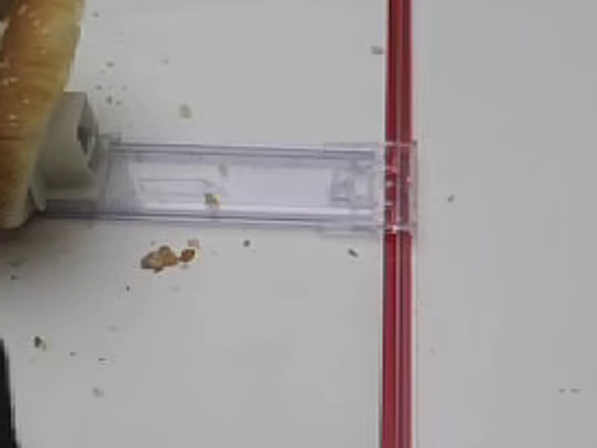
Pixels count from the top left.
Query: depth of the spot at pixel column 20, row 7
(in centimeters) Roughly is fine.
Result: 35 centimeters
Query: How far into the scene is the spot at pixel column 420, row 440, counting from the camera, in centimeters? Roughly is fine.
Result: 36 centimeters
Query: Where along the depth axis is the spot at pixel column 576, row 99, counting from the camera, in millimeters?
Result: 430 millimeters
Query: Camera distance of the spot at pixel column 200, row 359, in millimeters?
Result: 375 millimeters
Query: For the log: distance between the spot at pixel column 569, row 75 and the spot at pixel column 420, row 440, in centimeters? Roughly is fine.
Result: 17 centimeters
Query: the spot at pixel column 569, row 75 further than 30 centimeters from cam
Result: yes
